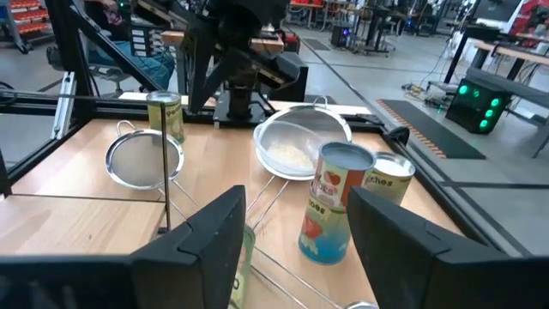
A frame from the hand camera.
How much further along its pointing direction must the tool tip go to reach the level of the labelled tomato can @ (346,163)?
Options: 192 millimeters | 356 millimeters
192 millimeters
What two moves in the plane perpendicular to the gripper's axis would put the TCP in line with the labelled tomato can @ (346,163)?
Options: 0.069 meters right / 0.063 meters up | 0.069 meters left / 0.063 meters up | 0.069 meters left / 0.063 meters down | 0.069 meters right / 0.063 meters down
0.069 meters right / 0.063 meters down
